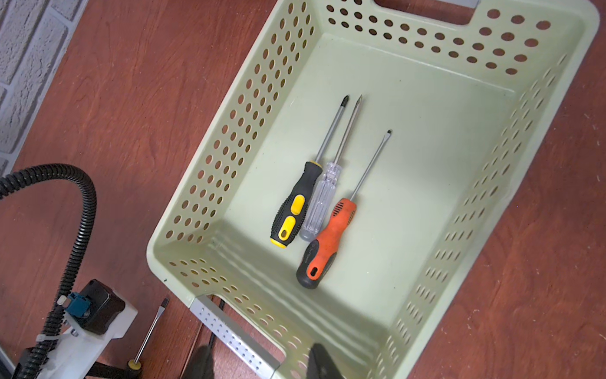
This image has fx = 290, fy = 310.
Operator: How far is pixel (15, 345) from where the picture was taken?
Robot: Around 14.2 in.
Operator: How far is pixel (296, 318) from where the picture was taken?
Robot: Around 11.0 in.
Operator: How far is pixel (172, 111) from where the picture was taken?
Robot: Around 14.7 in.
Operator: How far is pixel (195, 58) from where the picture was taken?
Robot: Around 15.0 in.
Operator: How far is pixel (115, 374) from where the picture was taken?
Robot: Around 11.0 in.
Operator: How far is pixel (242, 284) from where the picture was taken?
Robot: Around 11.6 in.
